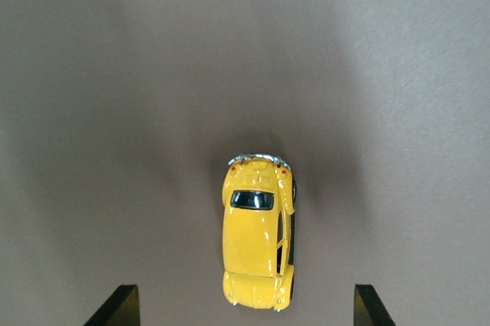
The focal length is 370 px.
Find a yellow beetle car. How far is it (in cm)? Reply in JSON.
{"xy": [260, 189], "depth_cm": 22.0}
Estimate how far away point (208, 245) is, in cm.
26.7
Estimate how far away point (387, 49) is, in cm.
21.5
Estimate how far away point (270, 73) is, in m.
0.230
